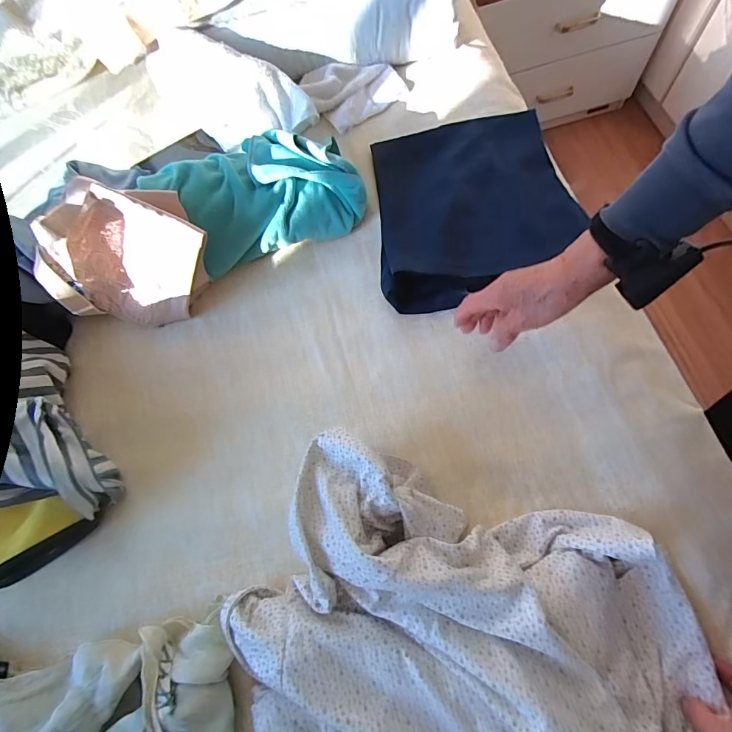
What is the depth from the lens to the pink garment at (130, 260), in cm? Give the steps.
Edges: (32, 233), (206, 233)
Real size parallel to the image plane ≈ 23.1 cm
Size in pixels = 206 − 32 = 174 px
Focal length ≈ 410 px
Distance = focal length × real size ÷ size in pixels = 410 × 23.1 ÷ 174 = 54.4 cm
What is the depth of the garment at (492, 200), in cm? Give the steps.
Edges: (380, 270), (589, 216)
Real size parallel to the image plane ≈ 32.4 cm
Size in pixels = √((589 − 380)² + (270 − 216)²) = 216 px
Distance = focal length × real size ÷ size in pixels = 410 × 32.4 ÷ 216 = 61.5 cm
